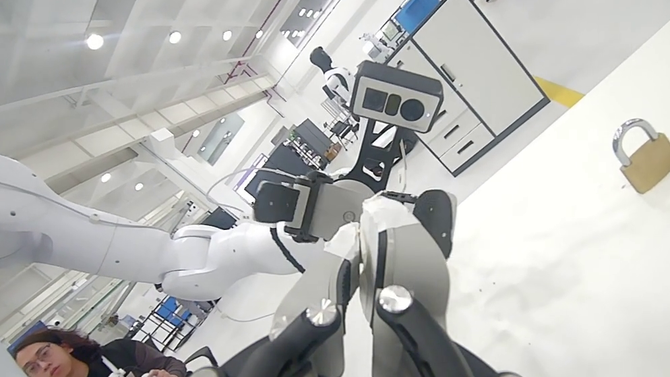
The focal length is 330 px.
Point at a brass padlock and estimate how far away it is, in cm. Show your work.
Position in the image: (652, 162)
Edges: (621, 168), (664, 135)
Size in the image = sqrt((664 - 621)^2 + (168 - 135)^2) = 54 px
Physical size ≈ 4.4 cm
Depth = focal length * physical size / size in the image = 330 * 4.4 / 54 = 26.9 cm
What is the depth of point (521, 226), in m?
0.383
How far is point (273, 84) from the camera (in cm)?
664.5
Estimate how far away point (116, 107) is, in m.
4.737
